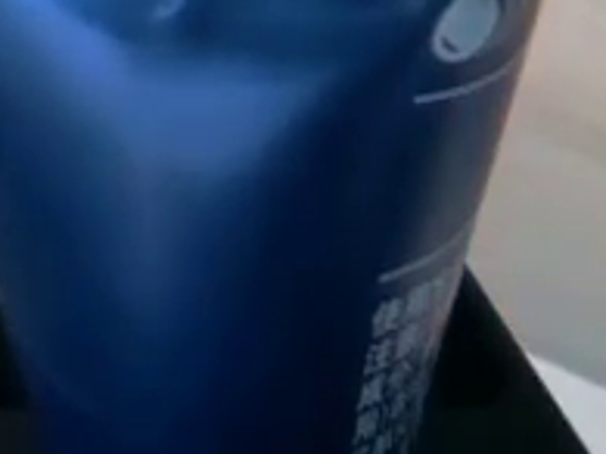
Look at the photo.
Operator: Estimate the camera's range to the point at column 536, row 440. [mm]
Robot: 84mm.
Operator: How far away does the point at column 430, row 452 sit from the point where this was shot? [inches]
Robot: 3.2in.
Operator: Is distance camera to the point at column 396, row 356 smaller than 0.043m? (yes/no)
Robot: No.
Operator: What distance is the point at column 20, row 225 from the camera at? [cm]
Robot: 5.8cm.
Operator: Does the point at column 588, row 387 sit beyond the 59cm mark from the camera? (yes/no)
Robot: No.
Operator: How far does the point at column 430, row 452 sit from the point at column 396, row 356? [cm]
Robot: 1.7cm.
